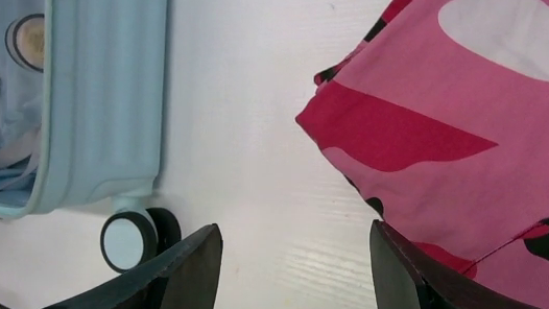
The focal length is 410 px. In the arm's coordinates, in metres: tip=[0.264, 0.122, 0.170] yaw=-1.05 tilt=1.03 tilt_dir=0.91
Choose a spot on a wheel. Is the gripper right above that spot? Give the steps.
Wheel: at (127, 240)
Where the gripper would land: (398, 215)
Offset right in the picture ≈ -0.239 m
Offset up in the picture ≈ -0.025 m
Picture right, in the arm's axes = (cos(yaw), sin(yaw)) = (cos(-1.05), sin(-1.05)) = (0.498, -0.867)
Picture up, in the arm's axes = (-sin(yaw), cos(yaw)) = (0.867, 0.498)
Move = offset right × picture right + offset up × picture up = -0.239 × (0.498, -0.867) + (-0.025) × (0.867, 0.498) = (-0.141, 0.195) m
New position = tip + move = (0.264, 0.122) + (-0.141, 0.195) = (0.123, 0.317) m
Length of the move = √((-0.141)² + 0.195²) = 0.241 m
Lined up (within 0.02 m)? 0.241 ≥ 0.02, so no
